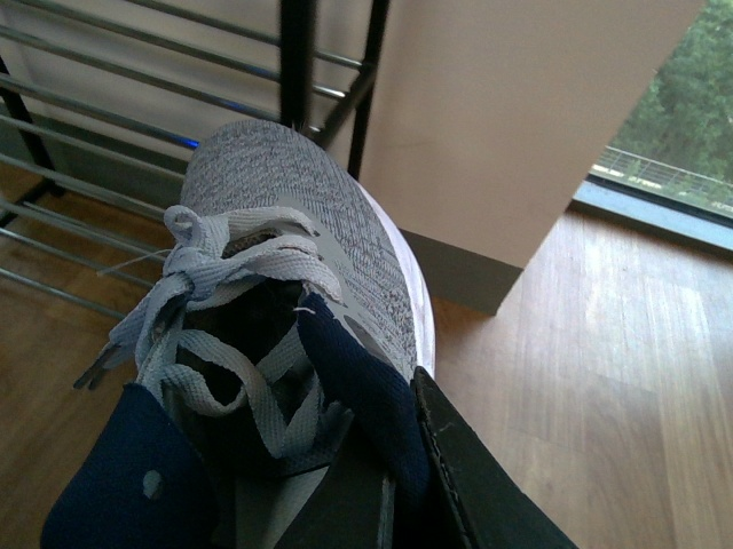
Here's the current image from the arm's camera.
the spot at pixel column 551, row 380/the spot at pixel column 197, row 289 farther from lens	The spot at pixel column 551, row 380.
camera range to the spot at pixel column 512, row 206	553 millimetres.
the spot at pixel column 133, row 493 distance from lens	82 millimetres.
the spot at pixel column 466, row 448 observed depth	71 millimetres.
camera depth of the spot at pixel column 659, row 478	614 millimetres.
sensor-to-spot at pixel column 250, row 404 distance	105 millimetres.
